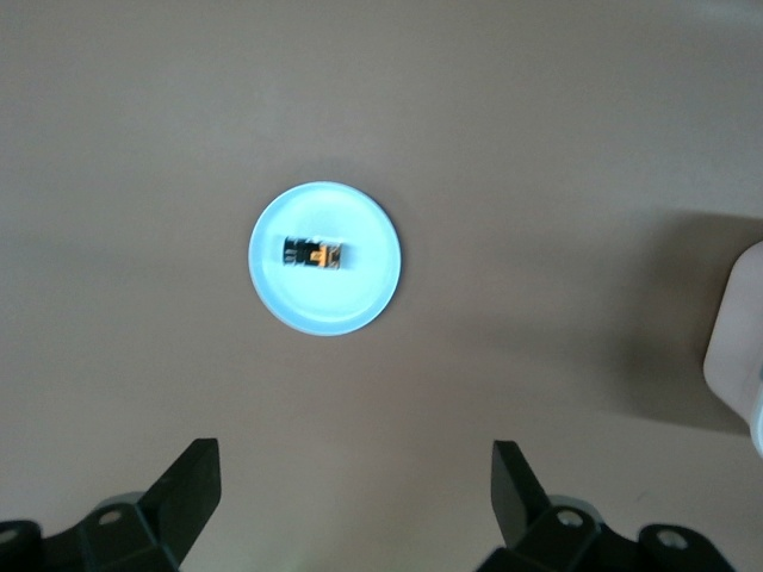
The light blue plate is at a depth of 579 mm.
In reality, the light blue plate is 185 mm wide.
